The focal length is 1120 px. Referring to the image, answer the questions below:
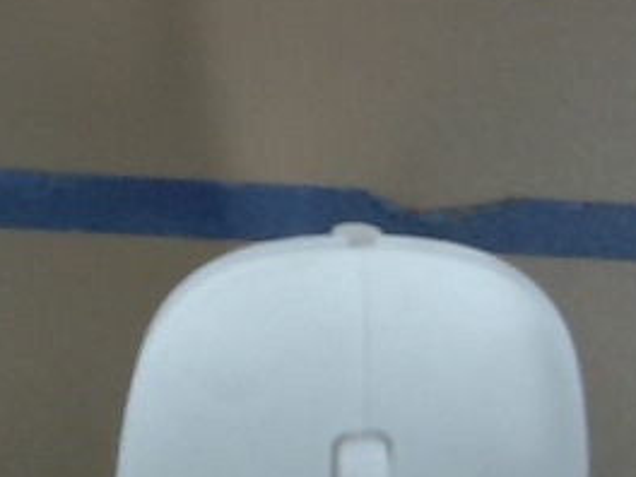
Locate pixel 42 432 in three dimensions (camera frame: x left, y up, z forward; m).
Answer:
(0.047, -0.033, 0.189)

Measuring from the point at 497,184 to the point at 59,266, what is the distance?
7.3 centimetres

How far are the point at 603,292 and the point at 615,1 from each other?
4.9 cm

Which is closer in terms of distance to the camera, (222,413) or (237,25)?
(222,413)

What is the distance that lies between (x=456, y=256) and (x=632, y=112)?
65 mm

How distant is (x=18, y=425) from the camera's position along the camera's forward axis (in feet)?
0.617

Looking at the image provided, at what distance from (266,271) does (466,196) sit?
0.066 metres

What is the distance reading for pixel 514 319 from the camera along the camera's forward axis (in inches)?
5.30

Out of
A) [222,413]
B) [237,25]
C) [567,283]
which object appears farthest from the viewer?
[567,283]

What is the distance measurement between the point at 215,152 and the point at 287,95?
0.049 feet

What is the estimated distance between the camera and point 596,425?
20.2 cm

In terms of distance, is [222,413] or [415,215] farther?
[415,215]

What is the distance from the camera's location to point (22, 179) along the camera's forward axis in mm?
175

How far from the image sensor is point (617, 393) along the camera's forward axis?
7.89 inches

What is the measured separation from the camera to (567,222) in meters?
0.189

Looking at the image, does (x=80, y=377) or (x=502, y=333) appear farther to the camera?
(x=80, y=377)

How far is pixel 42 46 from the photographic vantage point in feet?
0.557

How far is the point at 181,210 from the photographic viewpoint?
18.0 centimetres

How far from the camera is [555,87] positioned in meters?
0.182

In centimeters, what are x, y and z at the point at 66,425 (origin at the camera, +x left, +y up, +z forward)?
(4.3, -3.2, 18.9)

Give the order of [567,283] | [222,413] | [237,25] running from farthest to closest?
[567,283] > [237,25] > [222,413]

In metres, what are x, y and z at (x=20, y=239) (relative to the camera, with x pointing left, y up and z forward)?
(0.048, 0.000, 0.178)

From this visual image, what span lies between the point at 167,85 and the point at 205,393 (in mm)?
63
